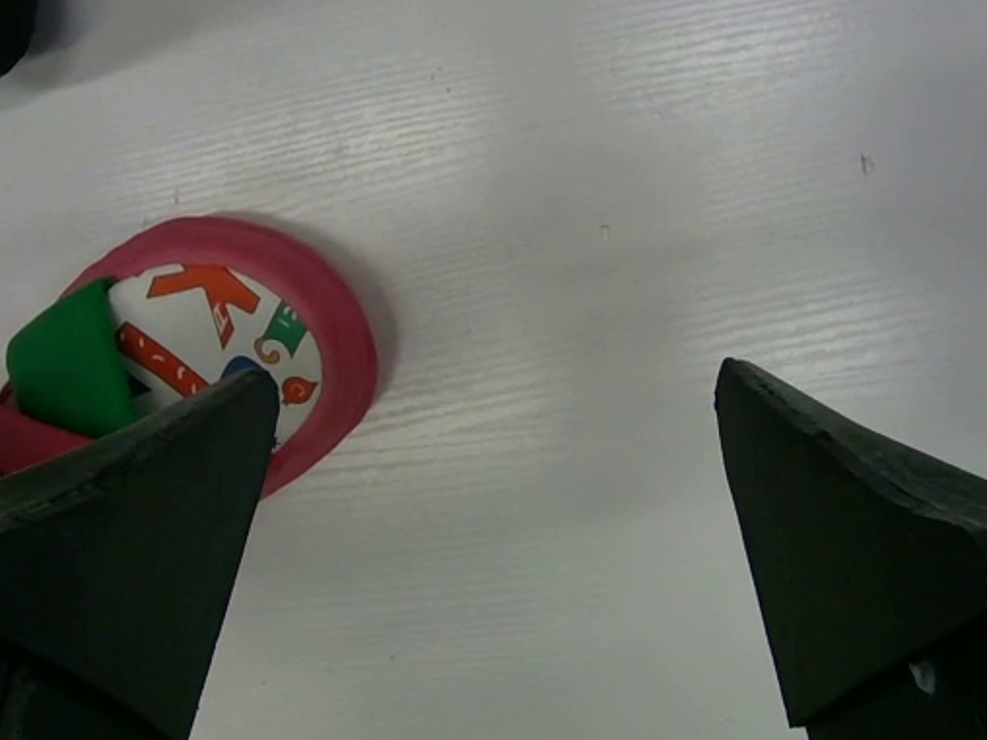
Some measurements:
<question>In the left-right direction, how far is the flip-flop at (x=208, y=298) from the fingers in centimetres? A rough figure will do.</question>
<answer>10 to the left</answer>
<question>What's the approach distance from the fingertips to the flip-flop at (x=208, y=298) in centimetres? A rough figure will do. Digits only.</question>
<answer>9</answer>
